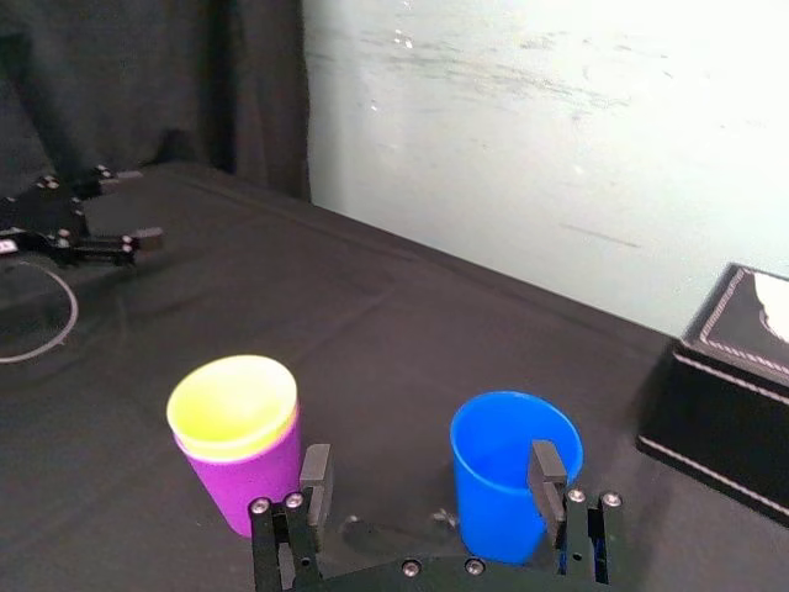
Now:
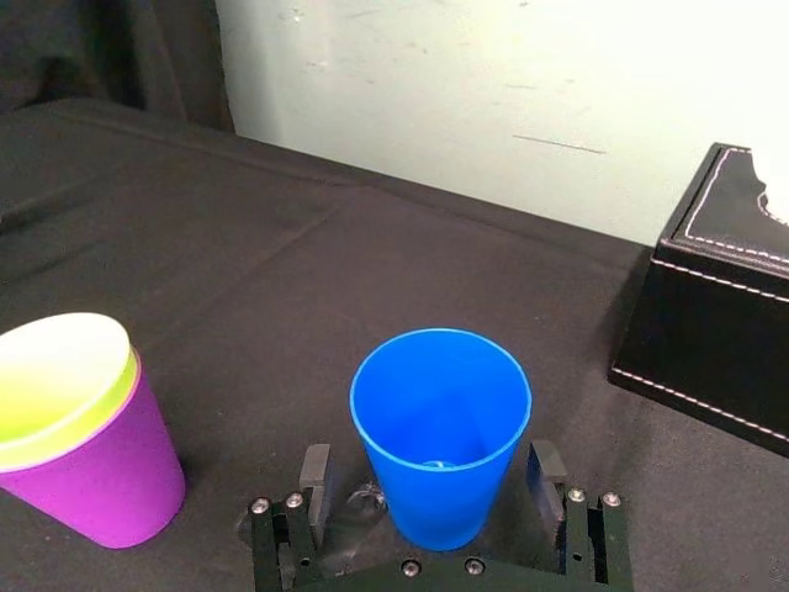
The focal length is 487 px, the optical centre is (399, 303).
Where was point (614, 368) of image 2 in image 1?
[641, 438]
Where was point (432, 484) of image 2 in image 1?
[509, 503]
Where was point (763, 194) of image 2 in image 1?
[763, 311]
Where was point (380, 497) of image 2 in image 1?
[452, 520]
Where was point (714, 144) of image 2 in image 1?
[731, 264]
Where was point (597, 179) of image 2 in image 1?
[633, 269]
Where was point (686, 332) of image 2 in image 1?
[701, 414]
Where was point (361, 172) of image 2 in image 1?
[429, 250]
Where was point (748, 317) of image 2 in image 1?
[749, 407]
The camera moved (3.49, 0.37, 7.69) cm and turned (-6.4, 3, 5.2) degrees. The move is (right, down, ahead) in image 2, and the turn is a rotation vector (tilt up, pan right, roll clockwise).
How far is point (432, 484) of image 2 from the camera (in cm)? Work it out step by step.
In image 1: (509, 503)
Lens distortion: small
Without the rotation = (509, 503) rotated by (6.4, -3, -5.2) degrees = (493, 431)
Disparity in x = 493 − 432 = 61 px
Pixels from centre = 493 − 399 = 94 px
Depth = (focal length × move right − pixels from centre × move ahead) / disparity = (487 × 3.49 − 94 × 7.69) / 61 = (1699.63 − 722.86) / 61 = 976.77 / 61 = 16.0 cm
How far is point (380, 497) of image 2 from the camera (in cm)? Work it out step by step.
In image 1: (452, 520)
Lens distortion: small
Without the rotation = (452, 520) rotated by (6.4, -3, -5.2) degrees = (441, 453)
Disparity in x = 441 − 380 = 61 px
Pixels from centre = 441 − 399 = 42 px
Depth = (focal length × move right − pixels from centre × move ahead) / disparity = (487 × 3.49 − 42 × 7.69) / 61 = (1699.63 − 322.98) / 61 = 1376.65 / 61 = 22.6 cm
